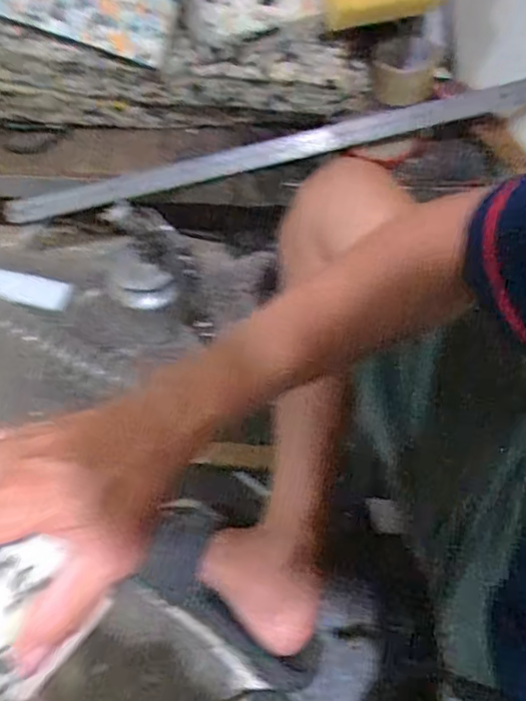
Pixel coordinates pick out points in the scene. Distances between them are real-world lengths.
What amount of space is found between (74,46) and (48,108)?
10.2cm

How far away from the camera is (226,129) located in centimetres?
77.6

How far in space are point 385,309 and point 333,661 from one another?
1.471 ft

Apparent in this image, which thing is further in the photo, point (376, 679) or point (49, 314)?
point (49, 314)

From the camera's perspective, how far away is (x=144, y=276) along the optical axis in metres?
0.71

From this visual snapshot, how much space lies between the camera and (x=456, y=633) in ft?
1.37

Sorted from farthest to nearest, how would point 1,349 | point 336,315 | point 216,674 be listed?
point 1,349 > point 216,674 > point 336,315

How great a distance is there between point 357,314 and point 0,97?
2.060 feet

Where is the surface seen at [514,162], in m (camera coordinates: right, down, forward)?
(0.338, -0.255, 0.778)

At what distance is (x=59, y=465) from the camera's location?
0.26 m

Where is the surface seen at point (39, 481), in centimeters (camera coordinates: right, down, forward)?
(-10.2, 5.9, 25.3)

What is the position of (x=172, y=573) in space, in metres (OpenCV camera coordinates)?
(-0.091, 0.221, 0.566)

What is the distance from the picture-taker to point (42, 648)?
242 millimetres

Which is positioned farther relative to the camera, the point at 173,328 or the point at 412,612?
the point at 173,328

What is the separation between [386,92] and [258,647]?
74.0 cm

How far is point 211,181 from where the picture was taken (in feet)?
2.36

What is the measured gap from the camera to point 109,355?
30.72 inches

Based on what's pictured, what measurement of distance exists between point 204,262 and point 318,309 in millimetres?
569

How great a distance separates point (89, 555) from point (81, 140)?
0.67 metres

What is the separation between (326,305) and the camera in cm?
32.0

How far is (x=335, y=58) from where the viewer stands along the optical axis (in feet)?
2.30

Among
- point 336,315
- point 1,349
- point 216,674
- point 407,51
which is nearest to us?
point 336,315

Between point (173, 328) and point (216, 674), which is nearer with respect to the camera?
point (216, 674)
